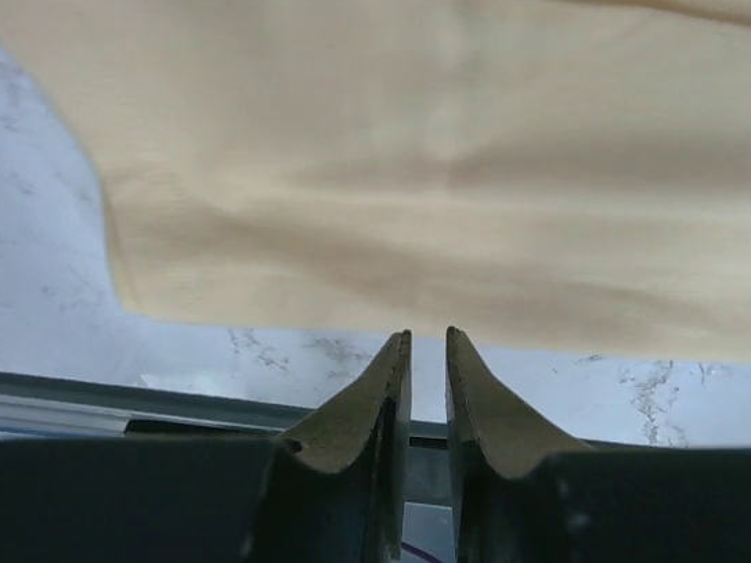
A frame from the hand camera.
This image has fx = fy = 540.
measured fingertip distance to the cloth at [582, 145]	3.0 in.
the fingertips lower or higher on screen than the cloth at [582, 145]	Lower.
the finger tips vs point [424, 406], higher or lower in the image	Higher.
